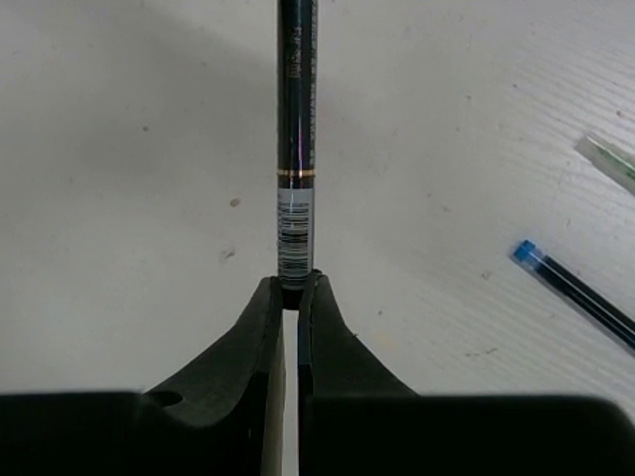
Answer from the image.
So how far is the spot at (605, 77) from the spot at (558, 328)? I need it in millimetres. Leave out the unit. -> 110
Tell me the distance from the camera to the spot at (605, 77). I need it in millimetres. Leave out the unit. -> 241
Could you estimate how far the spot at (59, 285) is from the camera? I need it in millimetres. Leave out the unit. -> 323
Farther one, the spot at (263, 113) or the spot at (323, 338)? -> spot at (263, 113)
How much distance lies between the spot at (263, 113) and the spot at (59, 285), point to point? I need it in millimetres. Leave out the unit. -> 154
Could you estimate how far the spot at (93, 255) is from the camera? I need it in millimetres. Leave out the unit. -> 317
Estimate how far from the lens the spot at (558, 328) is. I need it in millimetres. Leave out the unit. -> 243
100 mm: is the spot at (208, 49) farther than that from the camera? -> Yes.
